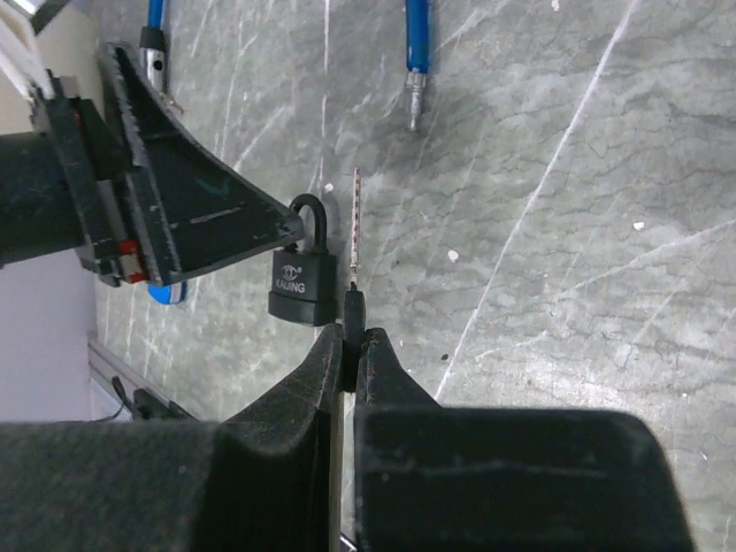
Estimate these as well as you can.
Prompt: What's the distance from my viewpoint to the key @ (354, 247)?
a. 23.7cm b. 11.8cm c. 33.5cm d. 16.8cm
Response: c

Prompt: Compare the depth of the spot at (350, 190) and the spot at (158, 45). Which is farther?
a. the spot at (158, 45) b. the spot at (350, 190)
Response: a

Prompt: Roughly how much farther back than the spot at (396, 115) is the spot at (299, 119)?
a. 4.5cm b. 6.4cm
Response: b

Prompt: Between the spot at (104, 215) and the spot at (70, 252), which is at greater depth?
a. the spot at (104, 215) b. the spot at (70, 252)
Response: b

